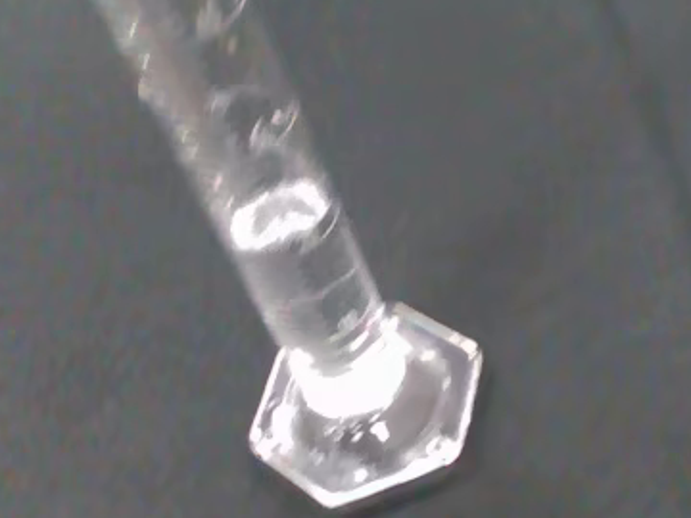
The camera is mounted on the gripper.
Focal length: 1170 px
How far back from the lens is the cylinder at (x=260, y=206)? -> 24.4 centimeters
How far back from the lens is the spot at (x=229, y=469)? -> 30.3 centimeters
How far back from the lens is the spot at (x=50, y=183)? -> 41.3 centimeters
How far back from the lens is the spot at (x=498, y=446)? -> 28.4 centimeters
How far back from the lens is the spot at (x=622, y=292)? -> 30.7 centimeters
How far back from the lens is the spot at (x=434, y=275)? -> 33.1 centimeters
